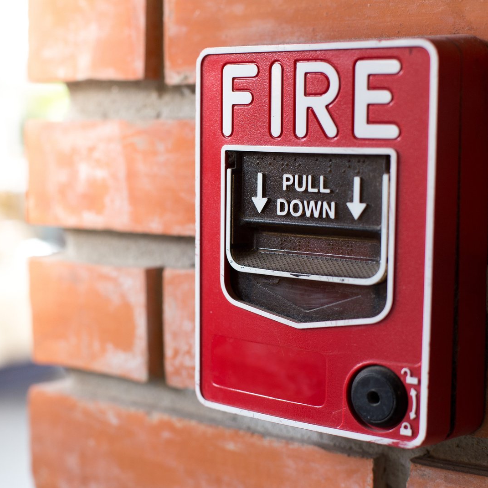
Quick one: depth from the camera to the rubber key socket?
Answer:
35.0 centimetres
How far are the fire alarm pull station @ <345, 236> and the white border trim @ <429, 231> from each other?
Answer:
2.7 centimetres
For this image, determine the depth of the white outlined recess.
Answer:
34.4 centimetres
